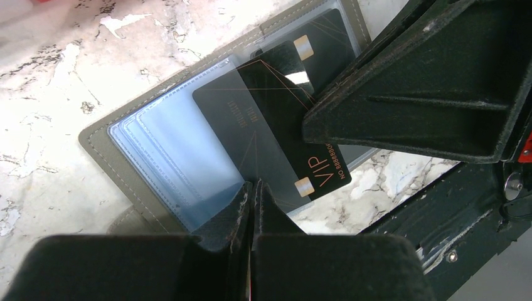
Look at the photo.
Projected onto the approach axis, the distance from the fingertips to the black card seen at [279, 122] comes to 0.024 m.
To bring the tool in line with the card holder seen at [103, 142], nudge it left.
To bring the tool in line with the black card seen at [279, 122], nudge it right.
